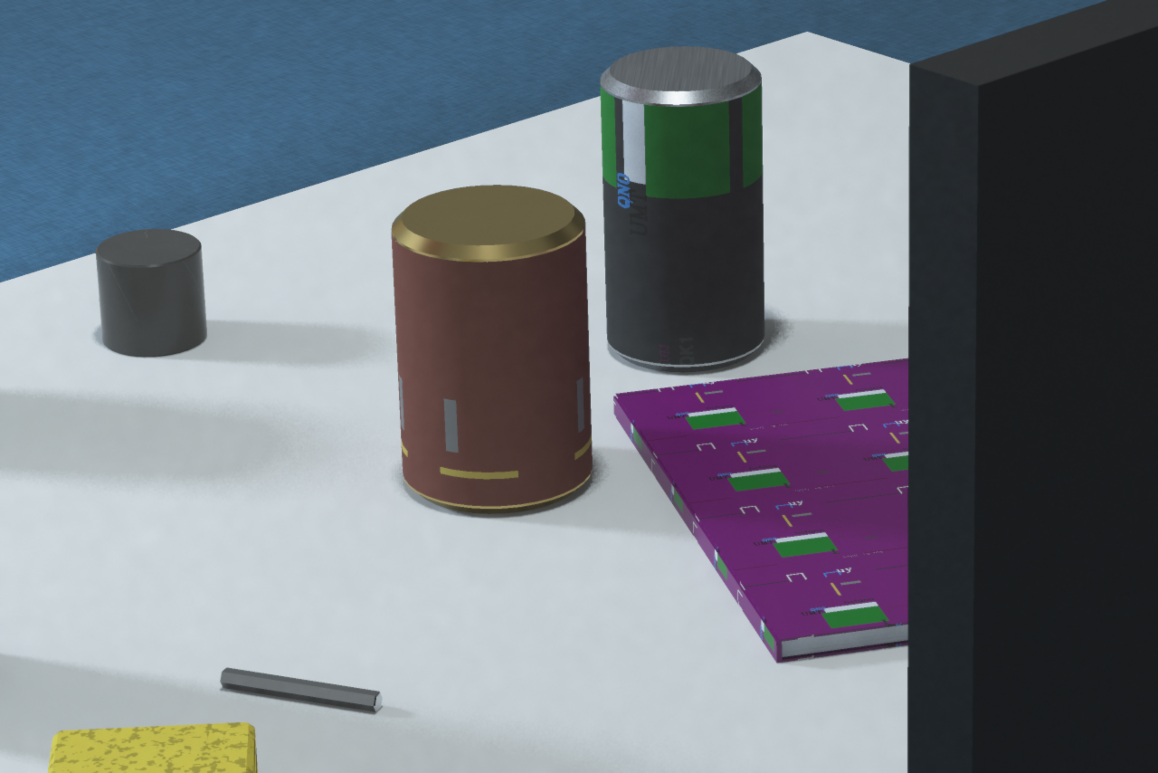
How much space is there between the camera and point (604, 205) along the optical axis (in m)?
1.75

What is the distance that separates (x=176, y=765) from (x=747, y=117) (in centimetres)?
45.6

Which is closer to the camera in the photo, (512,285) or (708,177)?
(512,285)

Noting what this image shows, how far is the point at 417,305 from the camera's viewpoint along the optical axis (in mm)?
1604

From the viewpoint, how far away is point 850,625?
151.0 cm

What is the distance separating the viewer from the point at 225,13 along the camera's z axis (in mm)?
4248

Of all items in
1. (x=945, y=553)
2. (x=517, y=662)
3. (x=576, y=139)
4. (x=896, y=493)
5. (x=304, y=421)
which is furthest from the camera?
(x=576, y=139)

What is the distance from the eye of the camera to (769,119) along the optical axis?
2.04 metres

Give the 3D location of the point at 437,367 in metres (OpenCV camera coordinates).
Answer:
(-0.054, -0.007, 1.608)

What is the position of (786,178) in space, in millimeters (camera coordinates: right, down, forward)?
(96, -96, 1966)

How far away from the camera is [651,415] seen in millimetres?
1690

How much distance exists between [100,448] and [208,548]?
0.360 ft

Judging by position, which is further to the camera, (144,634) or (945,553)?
(144,634)

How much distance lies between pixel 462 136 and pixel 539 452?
228.2 cm

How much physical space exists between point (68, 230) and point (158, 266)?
1938mm

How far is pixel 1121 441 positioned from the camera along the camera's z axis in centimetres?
94.0

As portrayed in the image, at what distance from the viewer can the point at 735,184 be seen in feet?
5.66

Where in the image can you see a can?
(683, 207)
